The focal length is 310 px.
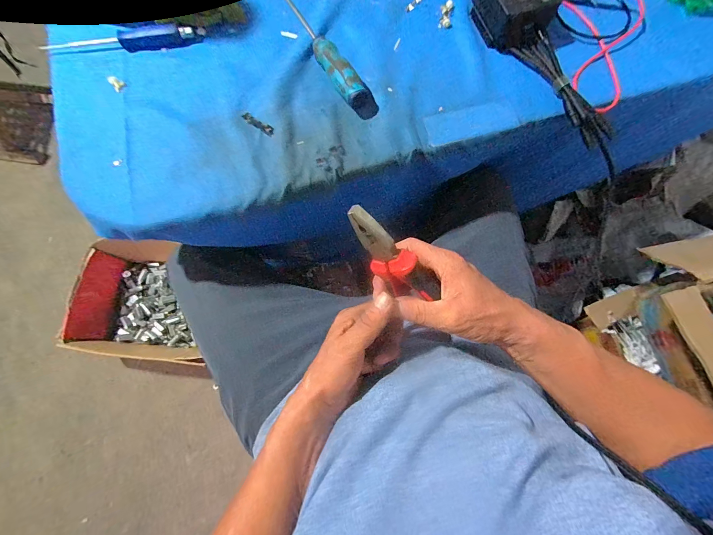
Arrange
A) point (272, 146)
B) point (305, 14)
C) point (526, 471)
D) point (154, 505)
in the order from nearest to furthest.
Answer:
point (526, 471) → point (272, 146) → point (305, 14) → point (154, 505)

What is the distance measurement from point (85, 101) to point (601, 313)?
3.356ft

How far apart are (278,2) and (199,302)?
0.419 m

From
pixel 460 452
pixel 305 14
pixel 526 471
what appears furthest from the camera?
pixel 305 14

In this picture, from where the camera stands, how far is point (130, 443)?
874mm

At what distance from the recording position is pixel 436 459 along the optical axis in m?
0.238

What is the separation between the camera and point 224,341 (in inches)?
16.33

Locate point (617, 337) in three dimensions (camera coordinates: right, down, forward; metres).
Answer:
(0.593, 0.160, 0.717)

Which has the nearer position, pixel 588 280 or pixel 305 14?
pixel 305 14

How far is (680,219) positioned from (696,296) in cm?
33.0

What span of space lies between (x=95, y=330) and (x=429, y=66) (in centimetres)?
99.2

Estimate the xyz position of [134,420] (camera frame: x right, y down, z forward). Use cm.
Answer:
(-62.8, 43.3, 89.0)

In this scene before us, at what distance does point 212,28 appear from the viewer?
412mm

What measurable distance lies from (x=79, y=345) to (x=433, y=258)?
937 mm

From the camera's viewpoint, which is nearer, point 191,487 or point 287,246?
point 287,246

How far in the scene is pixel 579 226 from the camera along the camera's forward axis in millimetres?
877

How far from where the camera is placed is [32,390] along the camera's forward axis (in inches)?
35.29

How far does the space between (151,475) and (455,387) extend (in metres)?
0.984

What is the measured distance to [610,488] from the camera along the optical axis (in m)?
0.193

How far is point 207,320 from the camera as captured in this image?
0.429 meters

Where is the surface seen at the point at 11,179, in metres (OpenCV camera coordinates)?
(-1.217, -0.311, 1.110)

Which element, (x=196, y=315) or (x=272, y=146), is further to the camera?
(x=196, y=315)

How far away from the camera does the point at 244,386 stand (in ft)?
1.307
